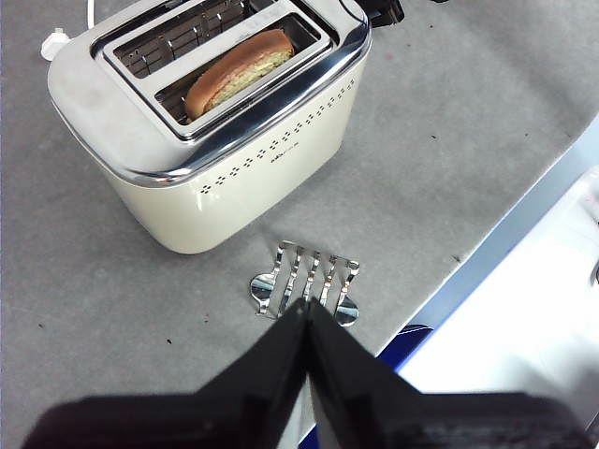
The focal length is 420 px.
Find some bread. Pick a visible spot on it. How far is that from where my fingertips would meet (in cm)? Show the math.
Where the fingertips would meet: pixel (306, 310), depth ~ 13.3 cm
Bread: pixel (241, 70), depth ~ 31.1 cm
Forward = object depth - fingertip depth = 31.1 - 13.3 = 17.8 cm
Right of the fingertips ~ -4.8 cm
Down from the fingertips ~ -14.0 cm
Straight-line distance = sqrt(forward**2 + right**2 + down**2) = sqrt(17.8**2 + (-4.8)**2 + (-14.0)**2) = 23.1 cm
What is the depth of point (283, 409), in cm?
8.6
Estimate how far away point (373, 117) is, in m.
0.546
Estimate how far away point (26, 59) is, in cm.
53.0
